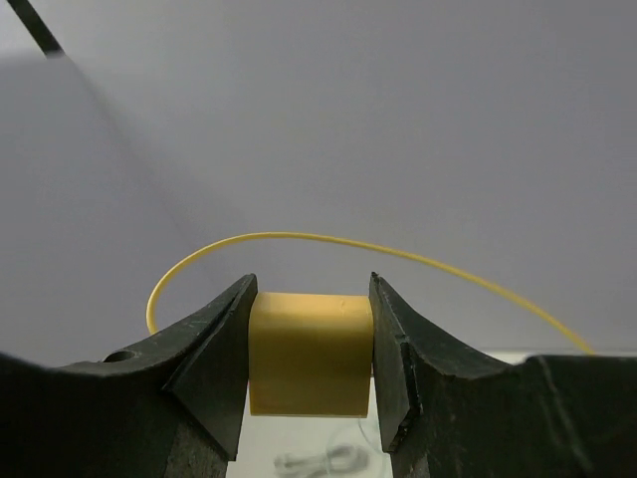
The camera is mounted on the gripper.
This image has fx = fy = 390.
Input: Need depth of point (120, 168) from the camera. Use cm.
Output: 81.7 cm.
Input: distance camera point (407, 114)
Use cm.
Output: 61.1 cm.
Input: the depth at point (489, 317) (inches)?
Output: 29.7 in.
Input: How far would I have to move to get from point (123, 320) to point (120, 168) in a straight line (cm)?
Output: 32.6 cm.
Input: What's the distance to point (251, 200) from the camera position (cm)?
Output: 83.1 cm.
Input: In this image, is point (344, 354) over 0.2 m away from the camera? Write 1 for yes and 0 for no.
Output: 0
